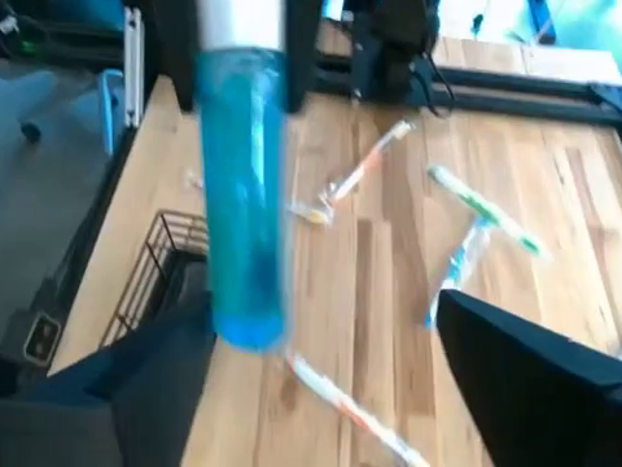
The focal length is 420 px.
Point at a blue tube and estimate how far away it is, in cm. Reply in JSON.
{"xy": [240, 79], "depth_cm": 9.4}
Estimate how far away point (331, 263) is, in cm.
51.2
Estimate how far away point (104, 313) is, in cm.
46.5
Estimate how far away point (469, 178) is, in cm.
58.9
